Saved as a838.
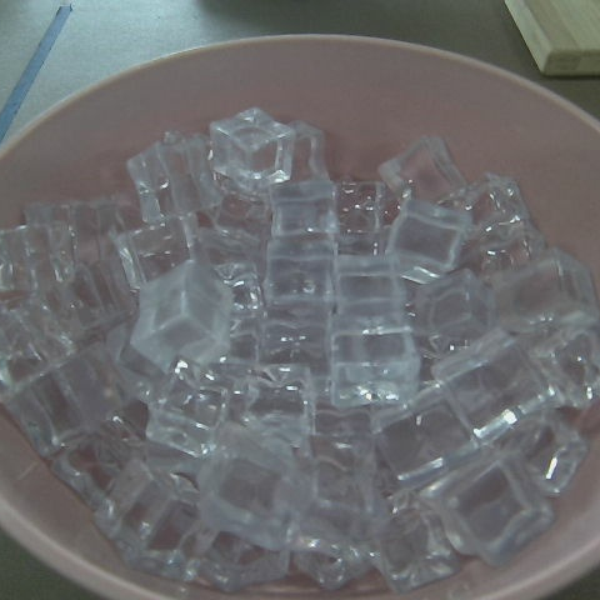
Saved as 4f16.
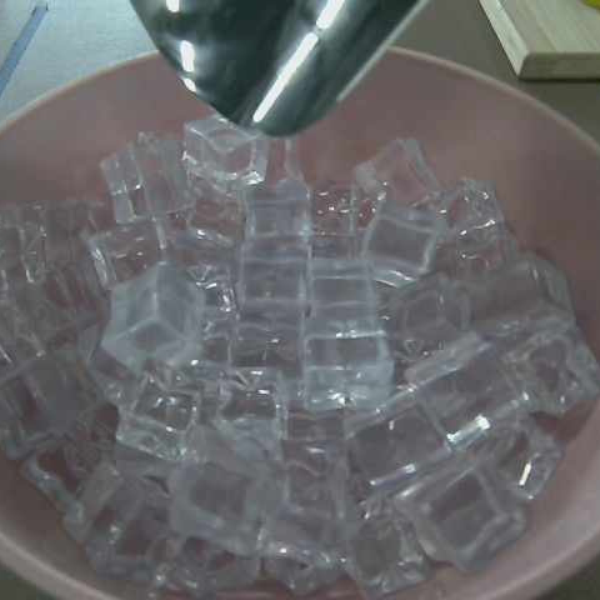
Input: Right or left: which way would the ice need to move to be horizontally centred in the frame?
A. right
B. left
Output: A
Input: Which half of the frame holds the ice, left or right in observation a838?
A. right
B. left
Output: A
